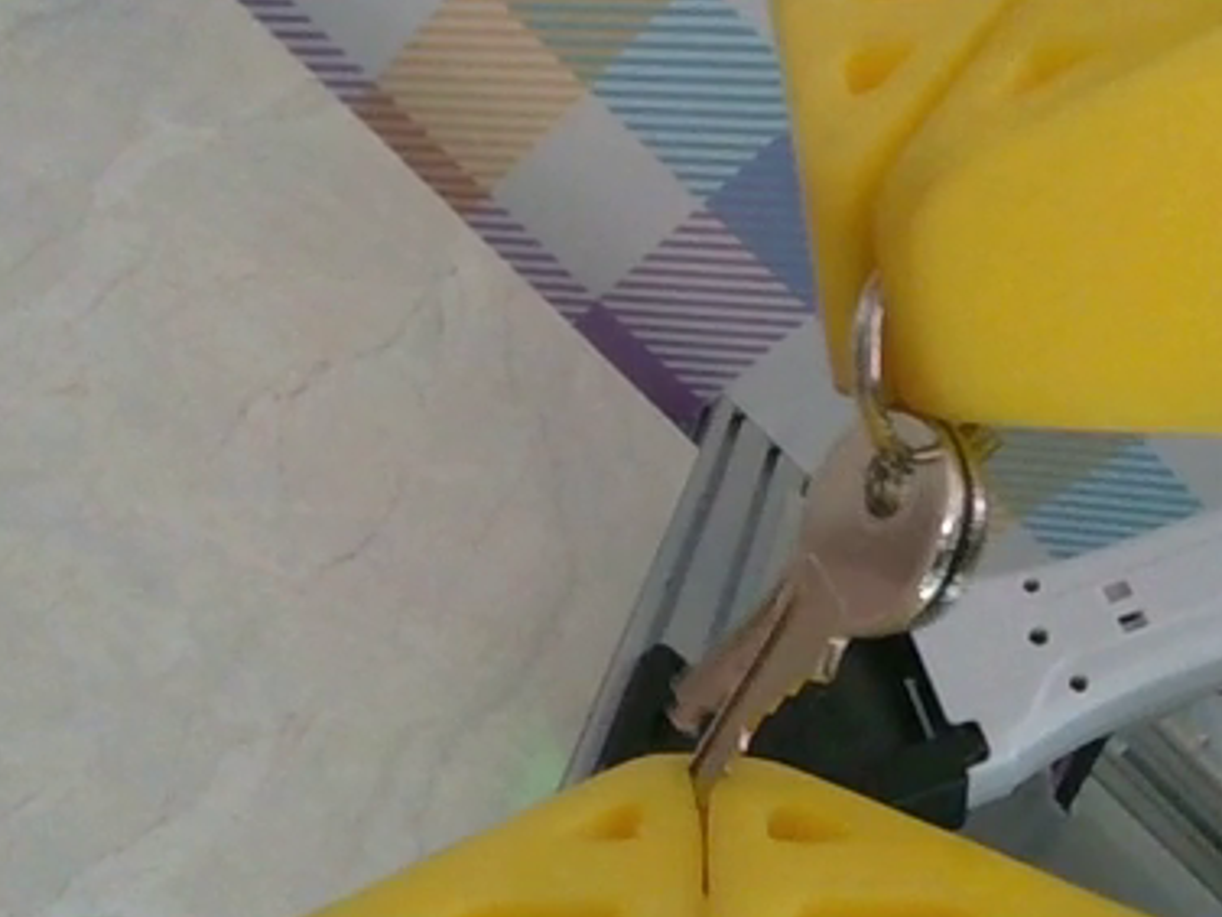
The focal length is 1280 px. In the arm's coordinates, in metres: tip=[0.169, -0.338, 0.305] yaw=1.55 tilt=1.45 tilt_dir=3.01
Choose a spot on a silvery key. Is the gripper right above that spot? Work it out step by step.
Silvery key: at (830, 603)
Where the gripper would land: (707, 828)
Gap right in the picture ≈ -0.013 m, ignoring height (the point only appears right of the landing spot because of the viewpoint)
Gap up in the picture ≈ -0.003 m
Picture right, in the arm's axes = (cos(yaw), sin(yaw)) = (cos(1.55), sin(1.55)) = (0.021, 1.000)
Picture up, in the arm's axes = (-sin(yaw), cos(yaw)) = (-1.000, 0.021)
Move = gap right * picture right + gap up * picture up = -0.013 * (0.021, 1.000) + (-0.003) * (-1.000, 0.021) = (0.003, -0.013) m
Goal = tip + move = (0.169, -0.338) + (0.003, -0.013) = (0.172, -0.351) m
Distance to move = sqrt(0.003^2 + (-0.013)^2) = 0.013 m
Lined up (within 0.02 m)? 0.013 < 0.02, so yes
